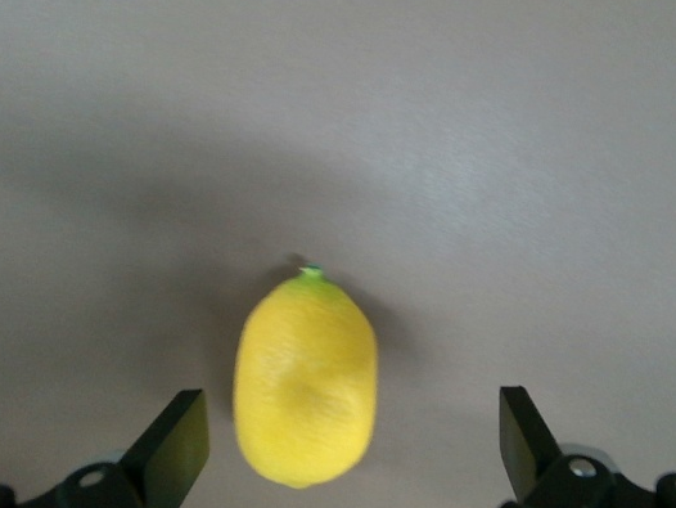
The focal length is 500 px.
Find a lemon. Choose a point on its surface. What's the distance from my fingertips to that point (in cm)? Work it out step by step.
Where the fingertips would meet: pixel (354, 395), depth: about 16.4 cm
Lemon: pixel (305, 360), depth: about 18.2 cm
Forward = object depth - fingertip depth = 18.2 - 16.4 = 1.8 cm
Right of the fingertips: about -1.9 cm
Down from the fingertips: about -0.6 cm
Total distance = sqrt(forward^2 + right^2 + down^2) = sqrt(1.8^2 + (-1.9)^2 + (-0.6)^2) = 2.7 cm
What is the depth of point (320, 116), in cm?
22.6
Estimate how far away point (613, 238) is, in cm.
24.4
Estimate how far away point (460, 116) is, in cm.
23.1
